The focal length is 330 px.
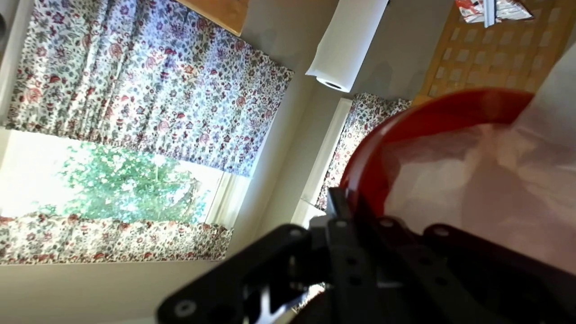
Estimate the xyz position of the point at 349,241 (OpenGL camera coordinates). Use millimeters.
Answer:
(19, -25, -103)

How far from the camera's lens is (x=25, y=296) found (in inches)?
64.11

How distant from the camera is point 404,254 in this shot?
0.317 feet

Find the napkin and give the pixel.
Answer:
(504, 189)

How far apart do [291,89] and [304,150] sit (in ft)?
1.41

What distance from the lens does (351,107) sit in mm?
2050

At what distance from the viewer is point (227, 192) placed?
225.5 centimetres

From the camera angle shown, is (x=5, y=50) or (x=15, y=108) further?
(x=15, y=108)

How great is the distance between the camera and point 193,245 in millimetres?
2196

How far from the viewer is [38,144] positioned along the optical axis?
143.5 centimetres

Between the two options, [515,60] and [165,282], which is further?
[165,282]

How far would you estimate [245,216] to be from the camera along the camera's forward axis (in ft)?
7.90

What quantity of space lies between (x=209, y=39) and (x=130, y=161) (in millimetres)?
756

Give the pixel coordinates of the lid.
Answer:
(366, 153)

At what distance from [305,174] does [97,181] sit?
4.068 feet

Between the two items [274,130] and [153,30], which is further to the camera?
[274,130]

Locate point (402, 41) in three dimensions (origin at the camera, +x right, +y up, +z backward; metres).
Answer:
(0.611, 0.657, -1.784)

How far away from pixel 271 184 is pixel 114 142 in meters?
1.15

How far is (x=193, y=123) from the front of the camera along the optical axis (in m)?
1.80
